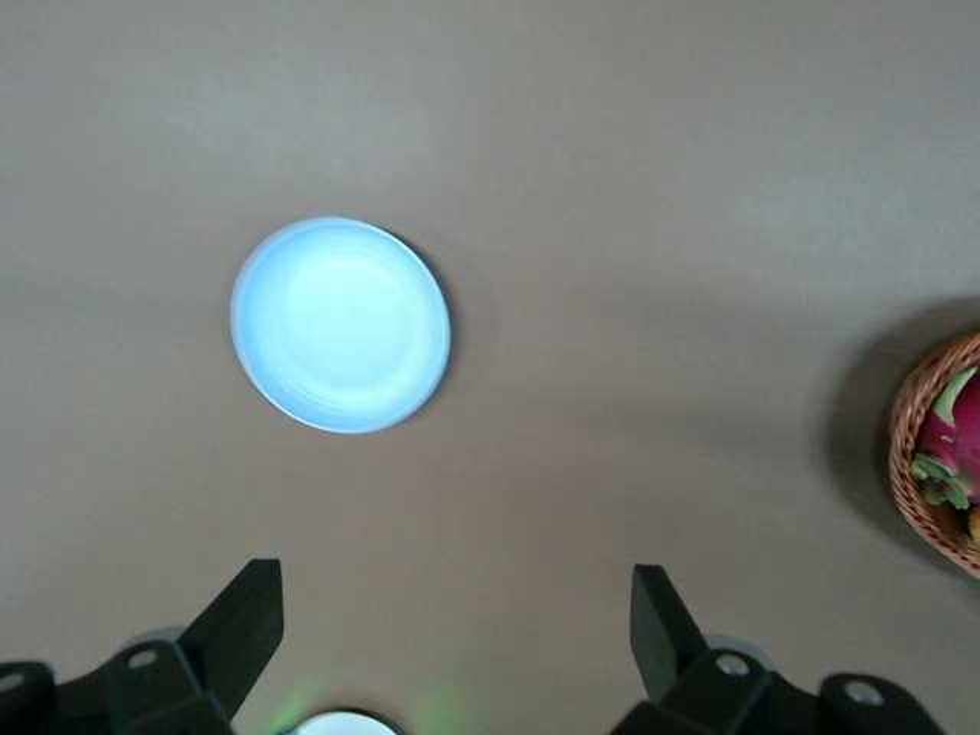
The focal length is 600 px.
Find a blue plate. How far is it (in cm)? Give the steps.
Location: (339, 310)
Opposite edges: (261, 245), (420, 404)
Span in the image = sqrt((420 - 261)^2 + (404 - 245)^2) = 225 px
Physical span ≈ 20.5 cm
Depth = focal length * physical span / span in the image = 600 * 20.5 / 225 = 54.7 cm
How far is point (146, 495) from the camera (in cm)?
62.6
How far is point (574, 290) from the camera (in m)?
0.55
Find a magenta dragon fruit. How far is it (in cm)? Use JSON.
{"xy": [947, 450], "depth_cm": 49.4}
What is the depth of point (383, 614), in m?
0.65
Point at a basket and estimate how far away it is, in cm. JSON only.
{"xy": [940, 524], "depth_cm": 53.7}
